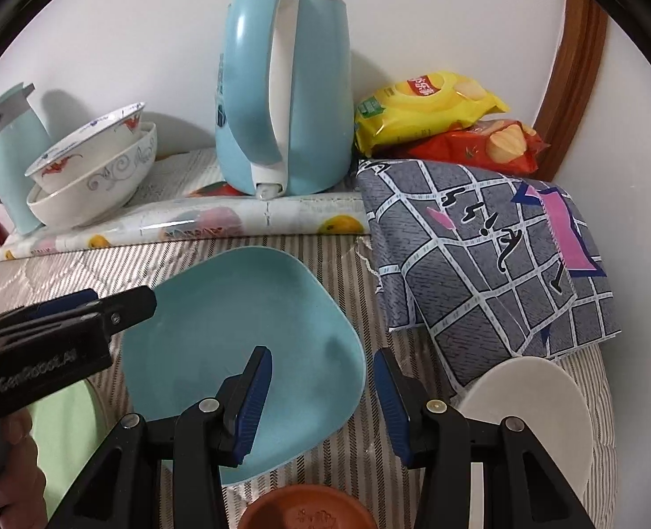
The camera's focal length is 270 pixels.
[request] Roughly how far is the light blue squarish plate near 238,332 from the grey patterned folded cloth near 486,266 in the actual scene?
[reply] 7.3 in
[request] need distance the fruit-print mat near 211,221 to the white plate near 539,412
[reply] 11.3 in
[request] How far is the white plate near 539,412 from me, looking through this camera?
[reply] 4.6 in
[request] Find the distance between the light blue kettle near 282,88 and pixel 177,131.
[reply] 9.6 in
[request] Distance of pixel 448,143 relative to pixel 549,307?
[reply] 7.5 in
